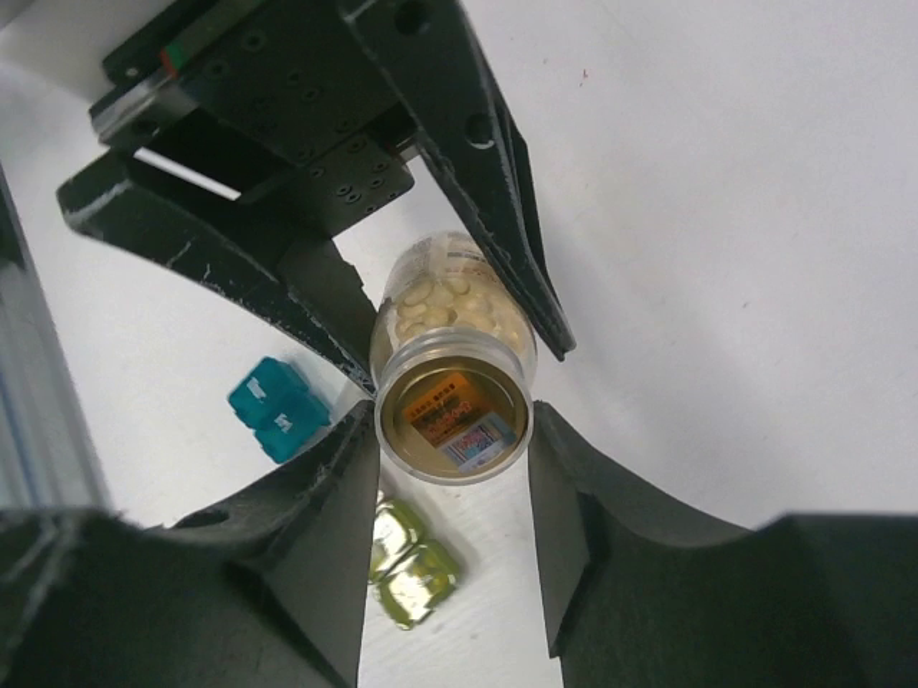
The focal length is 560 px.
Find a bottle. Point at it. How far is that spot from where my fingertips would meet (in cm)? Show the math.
Where the fingertips would meet: pixel (455, 414), depth ≈ 14.9 cm
Bottle: pixel (453, 340), depth ≈ 13.8 cm
Ahead = object depth - fingertip depth = 13.8 - 14.9 = -1.1 cm
Right of the fingertips ≈ 0.0 cm
Down from the fingertips ≈ -2.0 cm
Distance = √(ahead² + right² + down²) = √((-1.1)² + 0.0² + (-2.0)²) = 2.3 cm
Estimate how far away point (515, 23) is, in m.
0.362
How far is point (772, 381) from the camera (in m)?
0.285
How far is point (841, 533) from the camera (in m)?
0.034
